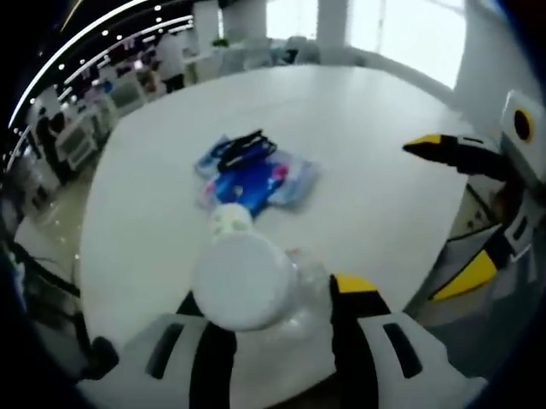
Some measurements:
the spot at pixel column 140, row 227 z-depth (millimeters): 247
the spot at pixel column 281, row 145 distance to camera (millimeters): 375
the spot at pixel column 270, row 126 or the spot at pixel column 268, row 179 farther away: spot at pixel column 270, row 126
